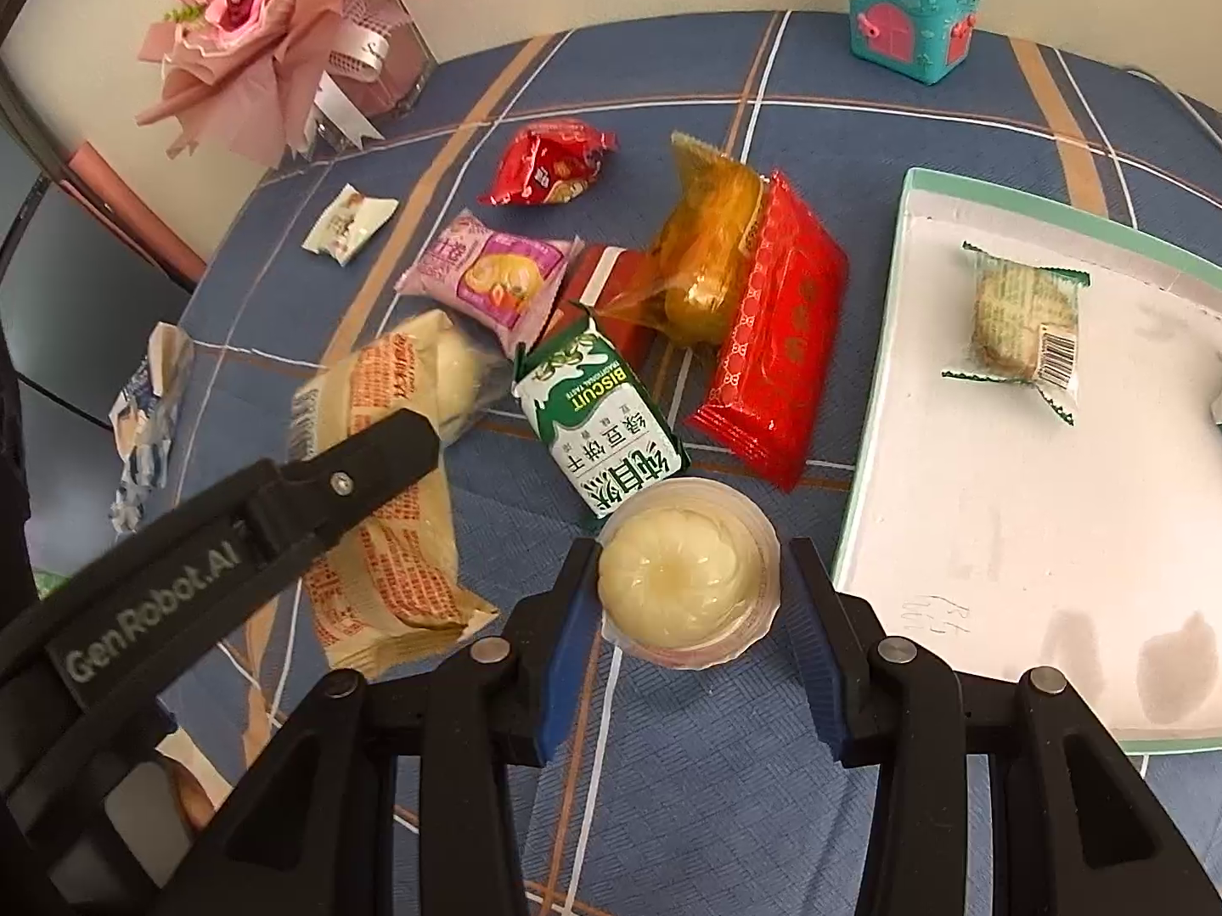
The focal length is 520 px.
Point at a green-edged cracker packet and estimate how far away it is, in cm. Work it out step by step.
Position in the image: (584, 403)
Edges: (547, 445), (642, 383)
Span in pixels = sqrt((642 - 547)^2 + (445 - 383)^2) = 113 px
Actual span: about 4.1 cm
Distance from the camera = focal length * actual span / span in pixels = 520 * 4.1 / 113 = 18.9 cm
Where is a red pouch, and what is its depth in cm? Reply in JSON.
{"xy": [759, 407], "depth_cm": 17.6}
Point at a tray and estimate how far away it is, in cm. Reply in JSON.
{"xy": [1112, 549], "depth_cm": 15.6}
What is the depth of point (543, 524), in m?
0.214
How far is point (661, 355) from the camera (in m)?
0.232
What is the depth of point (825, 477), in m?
0.197
